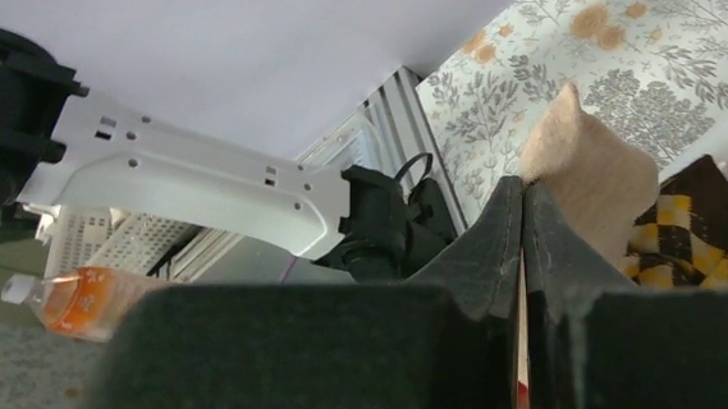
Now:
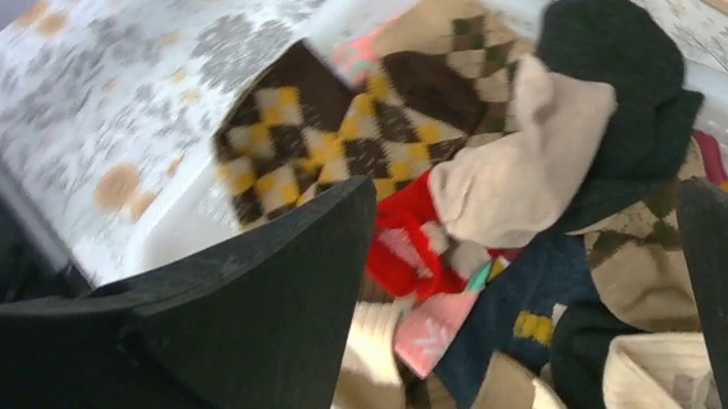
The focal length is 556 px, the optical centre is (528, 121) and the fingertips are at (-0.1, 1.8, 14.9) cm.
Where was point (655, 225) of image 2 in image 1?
out of view
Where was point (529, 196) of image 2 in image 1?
out of view
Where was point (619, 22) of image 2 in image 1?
out of view
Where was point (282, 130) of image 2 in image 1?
[670, 230]
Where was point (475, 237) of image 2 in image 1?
out of view
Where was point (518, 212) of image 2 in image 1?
out of view
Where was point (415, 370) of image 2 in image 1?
out of view
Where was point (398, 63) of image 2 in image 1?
out of view
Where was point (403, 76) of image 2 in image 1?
out of view
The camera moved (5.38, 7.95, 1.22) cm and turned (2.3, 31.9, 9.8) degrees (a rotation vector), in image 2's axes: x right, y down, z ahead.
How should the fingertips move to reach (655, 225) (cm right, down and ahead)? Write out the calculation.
Match in image 1: out of view, so can't triangulate
Depth ~ 28.1 cm
Right of the camera = (x - centre x) * depth / focal length = (655 - 528) * 28.1 / 556 = 6.4 cm
Down from the camera = (y - centre y) * depth / focal length = (225 - 121) * 28.1 / 556 = 5.3 cm
Offset = (right, down, depth) - fingertips = (6.4, 5.3, 28.1) - (-0.1, 1.8, 14.9) = (6.5, 3.5, 13.2) cm
Between the fingers? no
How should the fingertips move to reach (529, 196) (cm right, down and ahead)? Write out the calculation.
Match in image 1: out of view, so can't triangulate
Depth ~ 25.2 cm
Right of the camera = (x - centre x) * depth / focal length = (529 - 528) * 25.2 / 556 = 0.0 cm
Down from the camera = (y - centre y) * depth / focal length = (196 - 121) * 25.2 / 556 = 3.4 cm
Offset = (right, down, depth) - fingertips = (0.0, 3.4, 25.2) - (-0.1, 1.8, 14.9) = (0.1, 1.6, 10.3) cm
Between the fingers? no
